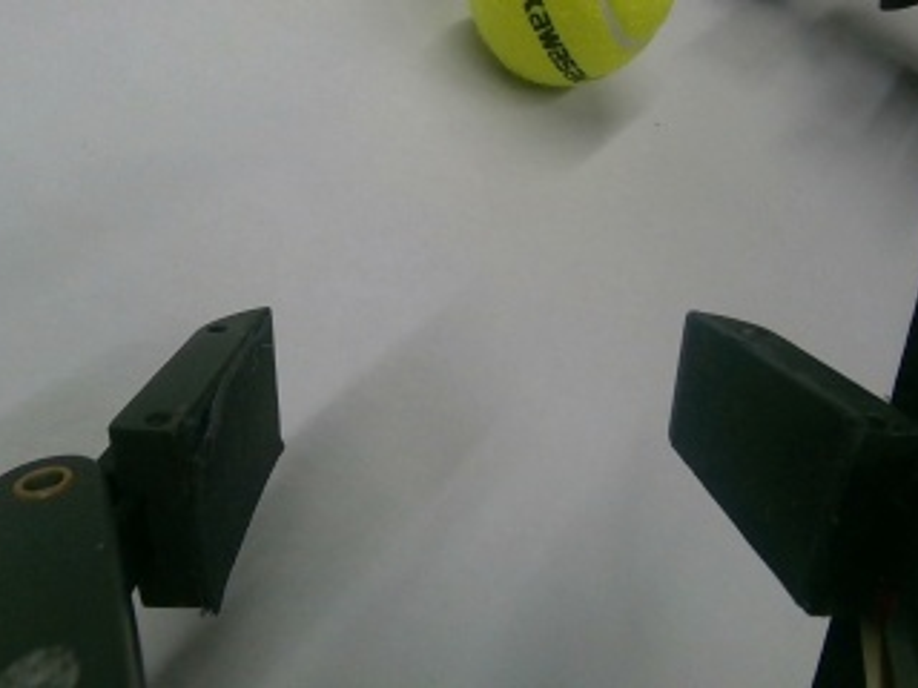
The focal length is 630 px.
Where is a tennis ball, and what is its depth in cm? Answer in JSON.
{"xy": [563, 41], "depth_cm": 18.6}
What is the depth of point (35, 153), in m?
0.147
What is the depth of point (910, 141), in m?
0.290
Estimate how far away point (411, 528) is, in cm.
13.0
